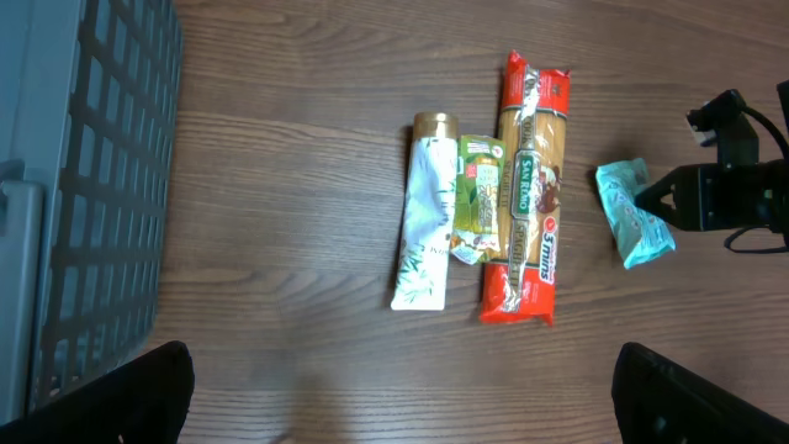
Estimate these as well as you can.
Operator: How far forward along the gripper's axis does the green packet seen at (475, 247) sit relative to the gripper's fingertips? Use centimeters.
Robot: The green packet seen at (475, 247) is 30.2 centimeters ahead.
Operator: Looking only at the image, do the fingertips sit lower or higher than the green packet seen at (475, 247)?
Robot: The fingertips are lower in the image.
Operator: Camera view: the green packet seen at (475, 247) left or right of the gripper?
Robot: Looks like right.
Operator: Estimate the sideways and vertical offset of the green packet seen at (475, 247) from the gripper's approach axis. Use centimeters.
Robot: The in-plane displacement from the gripper axis to the green packet seen at (475, 247) amounts to 8.4 centimeters to the right and 13.9 centimeters down.
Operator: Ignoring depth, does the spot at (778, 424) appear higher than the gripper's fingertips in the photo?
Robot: No.
